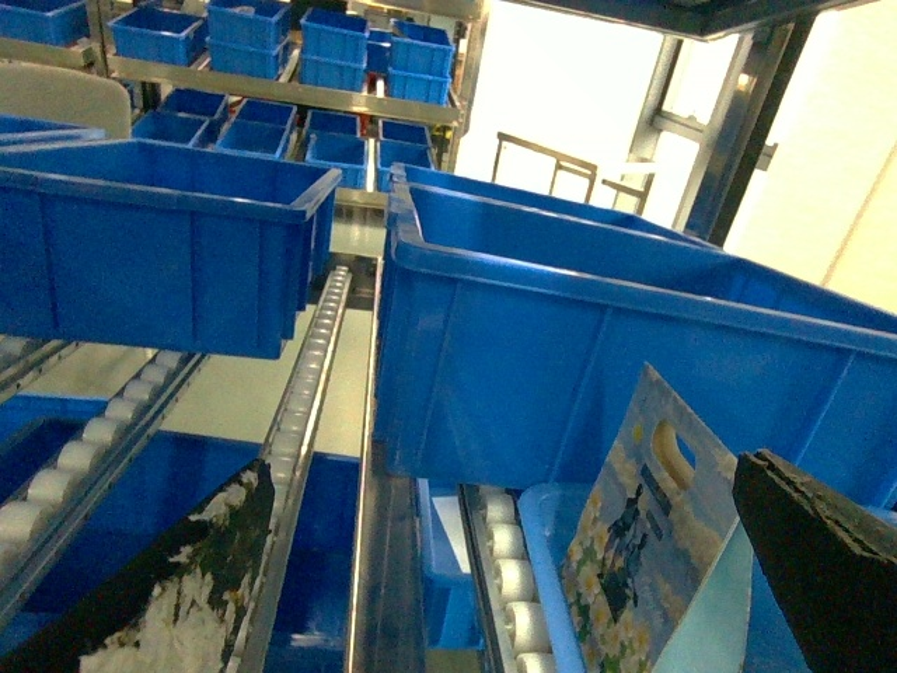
Question: how much do i slide the jaws over and up or down so they're lined up on the flower gift bag
In inches, please. Positive means left and down.
Answer: (-3.4, +6.3)

Question: The flower gift bag: how far in front of the fingers, along the direction the hand points? In inches, please.
Answer: 4.1

